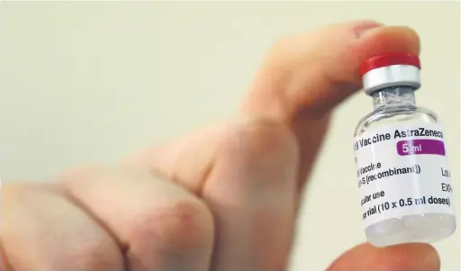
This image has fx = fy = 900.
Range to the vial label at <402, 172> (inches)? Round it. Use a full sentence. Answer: The distance between the lens and the vial label at <402, 172> is 9 in.
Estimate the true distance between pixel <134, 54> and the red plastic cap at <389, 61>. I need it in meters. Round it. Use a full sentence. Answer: The Euclidean distance from pixel <134, 54> to the red plastic cap at <389, 61> measures 0.07 m.
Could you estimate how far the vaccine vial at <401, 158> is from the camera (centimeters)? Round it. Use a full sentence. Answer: The distance between the lens and the vaccine vial at <401, 158> is 23 cm.
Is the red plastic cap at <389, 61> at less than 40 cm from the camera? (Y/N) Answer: Y.
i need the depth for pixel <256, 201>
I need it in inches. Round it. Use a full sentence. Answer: Along the camera's viewing axis, pixel <256, 201> is 10 in out.
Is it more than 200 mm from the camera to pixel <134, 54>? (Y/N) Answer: Y.
